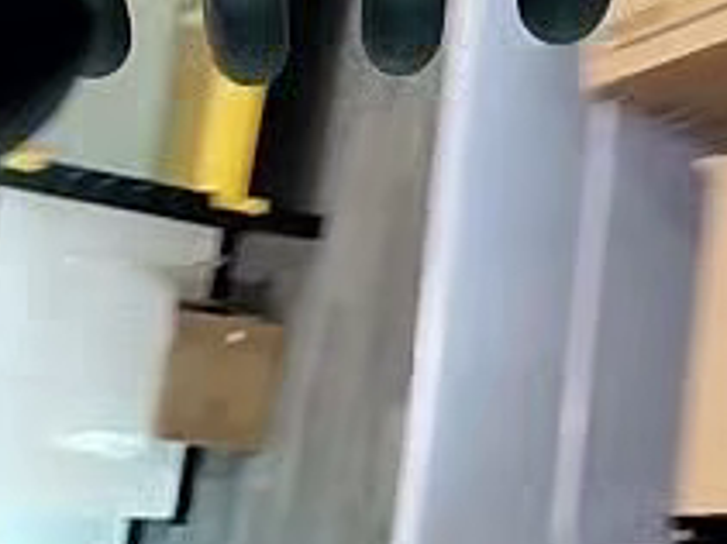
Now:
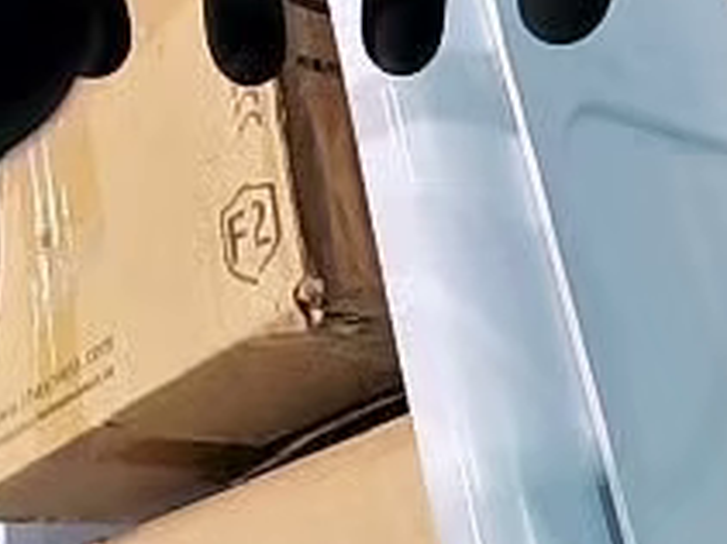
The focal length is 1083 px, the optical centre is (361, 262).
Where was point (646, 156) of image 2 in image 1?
out of view
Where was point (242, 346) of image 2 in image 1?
out of view
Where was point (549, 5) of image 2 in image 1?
on the gripper
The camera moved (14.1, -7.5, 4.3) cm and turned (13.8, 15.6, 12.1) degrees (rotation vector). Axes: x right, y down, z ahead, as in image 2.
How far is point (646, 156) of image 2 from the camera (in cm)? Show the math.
In image 1: out of view, so can't triangulate
Depth by eye ≈ 29.8 cm
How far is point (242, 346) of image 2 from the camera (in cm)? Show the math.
In image 1: out of view, so can't triangulate
Depth by eye ≈ 30.9 cm
